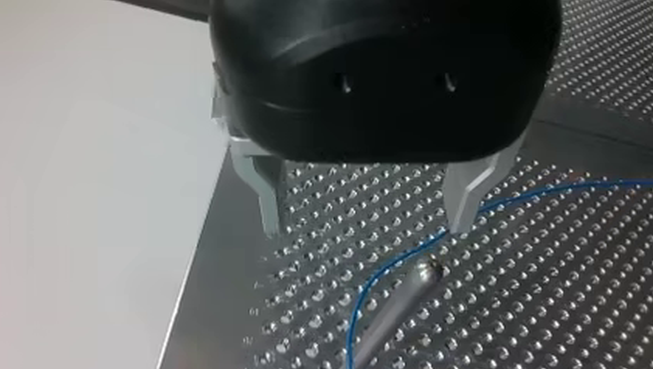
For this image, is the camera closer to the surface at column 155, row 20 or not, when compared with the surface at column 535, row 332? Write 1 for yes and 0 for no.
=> 0
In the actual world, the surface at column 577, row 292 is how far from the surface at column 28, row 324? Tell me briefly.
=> Somewhere around 0.406m.
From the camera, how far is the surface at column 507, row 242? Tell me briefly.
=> It's about 0.412m away.
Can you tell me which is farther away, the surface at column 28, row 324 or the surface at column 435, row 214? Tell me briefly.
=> the surface at column 435, row 214
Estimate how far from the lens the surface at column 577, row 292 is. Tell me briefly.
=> Roughly 0.393m.
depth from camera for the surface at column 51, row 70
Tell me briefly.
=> It's about 0.422m away.
